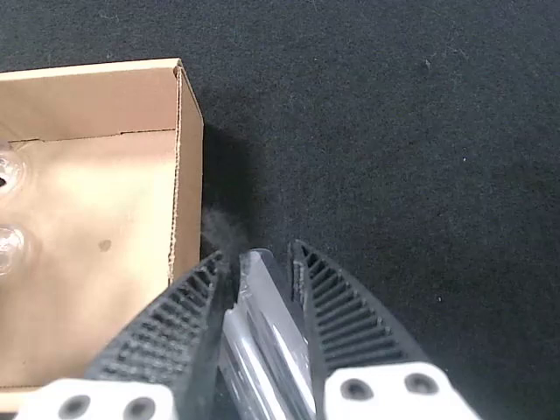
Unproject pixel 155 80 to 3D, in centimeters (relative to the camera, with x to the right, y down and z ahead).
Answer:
(-5.8, -6.1, 19.5)

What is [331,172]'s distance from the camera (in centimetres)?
21.5

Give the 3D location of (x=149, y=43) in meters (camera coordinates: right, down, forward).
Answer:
(-0.082, -0.106, 0.262)

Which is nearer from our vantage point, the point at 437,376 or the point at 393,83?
the point at 437,376

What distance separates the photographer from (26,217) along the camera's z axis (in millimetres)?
223

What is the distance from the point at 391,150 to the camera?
216mm

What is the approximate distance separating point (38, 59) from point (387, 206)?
0.246 m

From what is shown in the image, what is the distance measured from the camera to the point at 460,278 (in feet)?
0.618

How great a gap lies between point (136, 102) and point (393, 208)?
0.145 m

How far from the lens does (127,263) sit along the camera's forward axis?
207 mm

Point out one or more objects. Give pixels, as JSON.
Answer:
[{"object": "clear bottle", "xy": [259, 337]}]

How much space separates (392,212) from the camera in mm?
203

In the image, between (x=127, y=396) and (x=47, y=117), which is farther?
(x=47, y=117)

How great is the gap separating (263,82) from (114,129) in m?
0.092

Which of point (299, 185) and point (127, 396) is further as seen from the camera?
point (299, 185)

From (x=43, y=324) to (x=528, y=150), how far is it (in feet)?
0.863

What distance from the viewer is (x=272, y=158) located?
0.221m

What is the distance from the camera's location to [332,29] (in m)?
0.250
